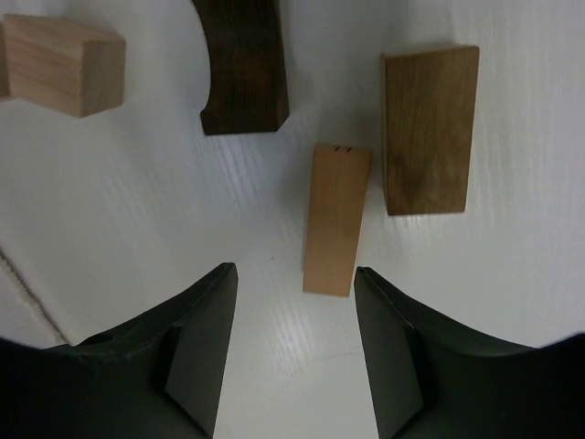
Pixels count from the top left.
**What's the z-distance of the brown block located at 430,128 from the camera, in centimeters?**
12.3 cm.

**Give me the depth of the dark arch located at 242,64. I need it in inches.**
5.1 in.

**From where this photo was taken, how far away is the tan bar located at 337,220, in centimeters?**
16.2 cm.

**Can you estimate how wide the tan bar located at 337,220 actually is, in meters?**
0.025 m.

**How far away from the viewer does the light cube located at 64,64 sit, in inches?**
5.1 in.

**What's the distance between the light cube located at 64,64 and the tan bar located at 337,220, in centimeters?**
12.1 cm.

